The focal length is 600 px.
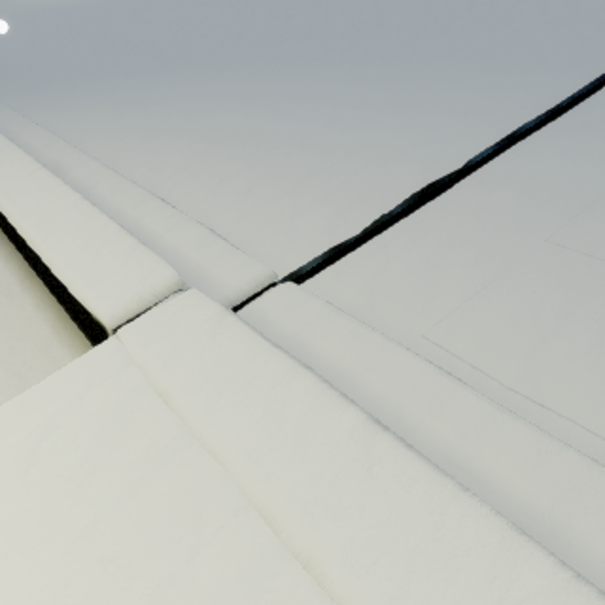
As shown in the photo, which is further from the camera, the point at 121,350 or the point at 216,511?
the point at 121,350

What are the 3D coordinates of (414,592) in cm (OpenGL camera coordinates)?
(19, -52, -129)

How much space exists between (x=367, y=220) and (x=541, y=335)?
934 millimetres

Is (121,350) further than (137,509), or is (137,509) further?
(121,350)

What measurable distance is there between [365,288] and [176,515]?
123 cm

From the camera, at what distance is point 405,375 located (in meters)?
2.00

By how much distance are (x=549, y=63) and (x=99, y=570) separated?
3773 millimetres

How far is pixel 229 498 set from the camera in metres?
1.52

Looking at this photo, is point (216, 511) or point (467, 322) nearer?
point (216, 511)

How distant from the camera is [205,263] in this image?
8.55 feet

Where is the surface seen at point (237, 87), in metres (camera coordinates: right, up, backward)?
(-0.51, 1.69, -4.55)

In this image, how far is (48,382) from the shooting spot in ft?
6.24

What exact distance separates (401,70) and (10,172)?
8.97 ft

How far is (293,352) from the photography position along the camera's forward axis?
7.03ft

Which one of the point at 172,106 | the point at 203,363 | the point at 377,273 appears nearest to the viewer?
the point at 203,363

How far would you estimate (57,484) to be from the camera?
1.61 m

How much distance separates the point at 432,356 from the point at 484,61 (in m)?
2.76

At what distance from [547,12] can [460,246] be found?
10.1 ft

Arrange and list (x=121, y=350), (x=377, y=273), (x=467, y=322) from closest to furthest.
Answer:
1. (x=121, y=350)
2. (x=467, y=322)
3. (x=377, y=273)

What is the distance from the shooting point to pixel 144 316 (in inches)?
80.6

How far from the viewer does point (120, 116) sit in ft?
15.1

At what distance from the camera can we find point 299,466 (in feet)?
5.03

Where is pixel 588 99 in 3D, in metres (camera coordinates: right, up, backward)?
(1.50, 1.11, -3.40)
